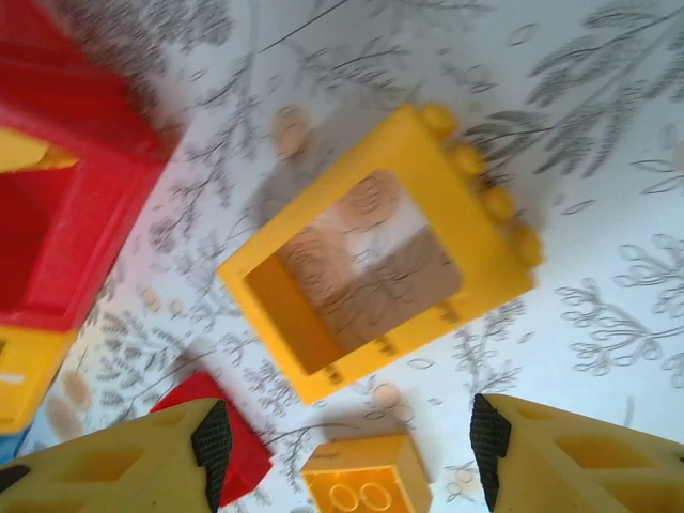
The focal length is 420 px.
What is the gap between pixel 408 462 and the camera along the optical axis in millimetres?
172

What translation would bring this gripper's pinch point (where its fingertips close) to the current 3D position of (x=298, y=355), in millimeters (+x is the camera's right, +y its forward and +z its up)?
(-19, 65, -2)

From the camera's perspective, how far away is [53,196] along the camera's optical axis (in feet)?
0.778

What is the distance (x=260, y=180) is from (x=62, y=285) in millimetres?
110

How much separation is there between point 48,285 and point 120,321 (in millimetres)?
58

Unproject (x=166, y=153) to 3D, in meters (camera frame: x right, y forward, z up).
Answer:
(-0.086, 0.199, 0.049)

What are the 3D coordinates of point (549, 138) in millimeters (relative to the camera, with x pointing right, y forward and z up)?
(65, 132, 37)

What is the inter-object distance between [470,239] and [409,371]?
0.078 metres

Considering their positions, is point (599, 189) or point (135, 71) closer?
point (599, 189)

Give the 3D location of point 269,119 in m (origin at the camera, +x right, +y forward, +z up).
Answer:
(-0.031, 0.171, 0.056)

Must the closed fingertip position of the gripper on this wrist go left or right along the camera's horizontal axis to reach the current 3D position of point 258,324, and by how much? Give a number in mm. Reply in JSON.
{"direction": "left", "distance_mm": 34}

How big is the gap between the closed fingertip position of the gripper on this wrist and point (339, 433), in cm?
11.7

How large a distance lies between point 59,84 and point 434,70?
5.59 inches

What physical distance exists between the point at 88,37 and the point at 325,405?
21.1cm

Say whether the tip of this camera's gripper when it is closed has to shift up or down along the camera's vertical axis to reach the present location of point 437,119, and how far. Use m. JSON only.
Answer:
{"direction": "up", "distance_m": 0.075}

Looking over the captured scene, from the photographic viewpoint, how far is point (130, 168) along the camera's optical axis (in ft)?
0.529

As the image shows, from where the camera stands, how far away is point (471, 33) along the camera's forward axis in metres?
0.133

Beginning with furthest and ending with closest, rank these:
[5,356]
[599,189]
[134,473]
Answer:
[5,356]
[599,189]
[134,473]

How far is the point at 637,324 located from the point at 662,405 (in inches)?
1.17

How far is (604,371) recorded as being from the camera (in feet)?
0.468

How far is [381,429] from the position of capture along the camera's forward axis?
0.620 feet

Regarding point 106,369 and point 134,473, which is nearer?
point 134,473

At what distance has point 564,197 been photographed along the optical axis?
13.4 cm

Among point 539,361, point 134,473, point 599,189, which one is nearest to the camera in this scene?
point 134,473

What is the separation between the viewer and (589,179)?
0.130 metres

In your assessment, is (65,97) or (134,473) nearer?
(134,473)

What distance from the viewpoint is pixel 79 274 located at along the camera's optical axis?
7.66 inches
